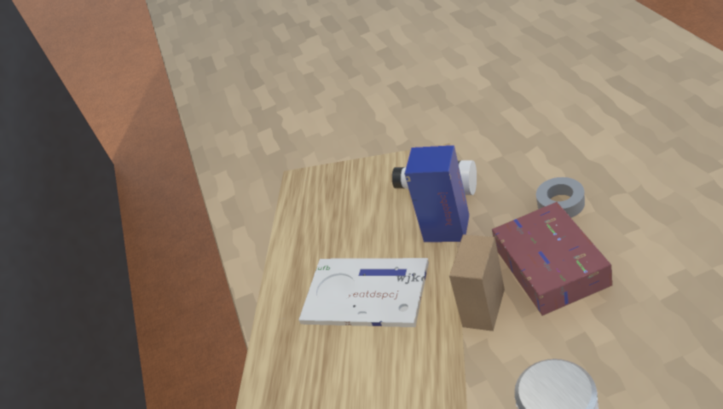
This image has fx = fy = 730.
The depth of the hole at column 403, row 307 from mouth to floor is 0.5 cm.
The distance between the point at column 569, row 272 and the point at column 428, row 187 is 18.8 cm.
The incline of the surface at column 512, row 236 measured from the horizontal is 0 degrees.
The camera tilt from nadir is 50 degrees.
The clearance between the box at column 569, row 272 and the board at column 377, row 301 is 8.3 cm.
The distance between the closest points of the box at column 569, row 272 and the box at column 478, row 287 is 1.9 cm.
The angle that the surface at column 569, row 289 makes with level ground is 90 degrees.
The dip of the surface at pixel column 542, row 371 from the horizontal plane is 0 degrees.
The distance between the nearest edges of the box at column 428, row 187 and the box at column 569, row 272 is 4.1 cm.
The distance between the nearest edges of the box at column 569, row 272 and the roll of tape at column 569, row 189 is 0.4 cm.
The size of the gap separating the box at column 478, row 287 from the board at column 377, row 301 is 5.4 cm.
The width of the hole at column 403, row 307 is 1.2 cm.
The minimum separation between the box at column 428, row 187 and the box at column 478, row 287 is 7.5 cm.
